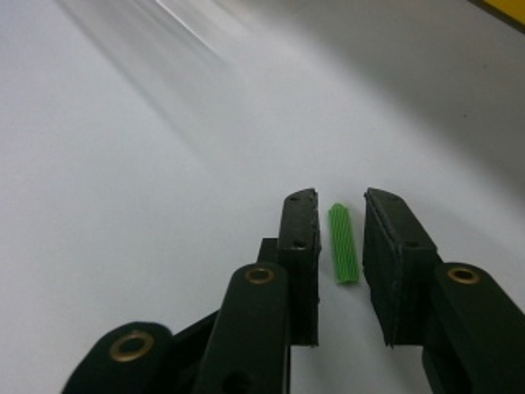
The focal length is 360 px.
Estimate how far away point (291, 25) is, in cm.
15.0
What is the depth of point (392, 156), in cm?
12.4
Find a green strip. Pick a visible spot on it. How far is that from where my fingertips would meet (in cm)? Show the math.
Where the fingertips would meet: pixel (339, 224), depth ~ 11.2 cm
Green strip: pixel (338, 217), depth ~ 11.6 cm
Forward = object depth - fingertip depth = 11.6 - 11.2 = 0.4 cm
Right of the fingertips ~ 0.0 cm
Down from the fingertips ~ -0.2 cm
Total distance = sqrt(forward**2 + right**2 + down**2) = sqrt(0.4**2 + 0.0**2 + (-0.2)**2) = 0.4 cm
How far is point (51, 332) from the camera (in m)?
0.113
